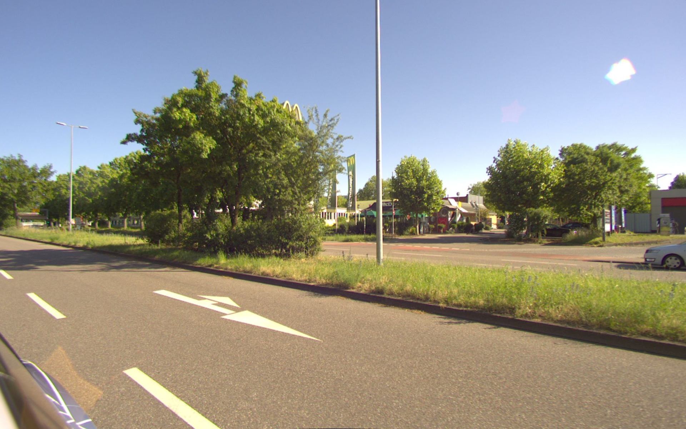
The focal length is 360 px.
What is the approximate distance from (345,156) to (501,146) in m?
22.6

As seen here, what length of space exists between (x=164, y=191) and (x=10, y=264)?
141ft

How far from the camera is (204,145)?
1080 cm

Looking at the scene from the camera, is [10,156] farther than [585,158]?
Yes

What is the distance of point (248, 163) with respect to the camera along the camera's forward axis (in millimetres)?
13234

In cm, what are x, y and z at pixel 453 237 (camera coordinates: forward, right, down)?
(3275, 1060, 219)

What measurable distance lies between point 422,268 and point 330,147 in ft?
15.0

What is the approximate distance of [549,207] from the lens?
2744 centimetres

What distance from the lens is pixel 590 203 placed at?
26960 millimetres

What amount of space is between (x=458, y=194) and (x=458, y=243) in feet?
148

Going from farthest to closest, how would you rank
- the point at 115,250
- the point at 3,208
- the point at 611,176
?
the point at 3,208, the point at 611,176, the point at 115,250

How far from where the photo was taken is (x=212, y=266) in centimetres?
1011

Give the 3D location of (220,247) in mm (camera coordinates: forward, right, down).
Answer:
(12968, -4270, 1219)

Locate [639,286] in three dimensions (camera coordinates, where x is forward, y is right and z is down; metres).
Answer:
(5.84, 4.94, 1.17)

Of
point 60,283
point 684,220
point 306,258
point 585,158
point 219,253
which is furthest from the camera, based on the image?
point 684,220

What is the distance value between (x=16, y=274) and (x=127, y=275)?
355cm

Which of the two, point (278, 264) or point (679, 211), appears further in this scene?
point (679, 211)

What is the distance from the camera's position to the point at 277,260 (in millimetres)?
10056

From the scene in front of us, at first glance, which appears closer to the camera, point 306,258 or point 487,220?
point 306,258

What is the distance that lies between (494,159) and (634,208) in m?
24.0

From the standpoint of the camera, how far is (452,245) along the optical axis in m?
25.7

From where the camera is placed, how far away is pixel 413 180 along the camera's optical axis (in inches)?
1351

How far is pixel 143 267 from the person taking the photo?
11.1 m
